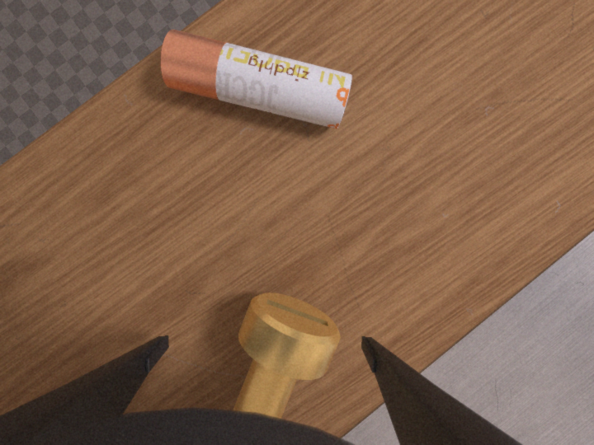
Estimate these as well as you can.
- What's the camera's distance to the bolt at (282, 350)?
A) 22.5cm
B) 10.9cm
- B
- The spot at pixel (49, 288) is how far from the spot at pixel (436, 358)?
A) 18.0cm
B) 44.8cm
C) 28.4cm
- A
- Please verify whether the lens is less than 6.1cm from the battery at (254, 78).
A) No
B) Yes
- A
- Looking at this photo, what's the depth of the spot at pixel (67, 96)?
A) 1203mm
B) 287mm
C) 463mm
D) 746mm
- D
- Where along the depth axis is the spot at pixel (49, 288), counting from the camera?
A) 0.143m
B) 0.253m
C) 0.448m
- A
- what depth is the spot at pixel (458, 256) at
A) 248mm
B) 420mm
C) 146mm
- C
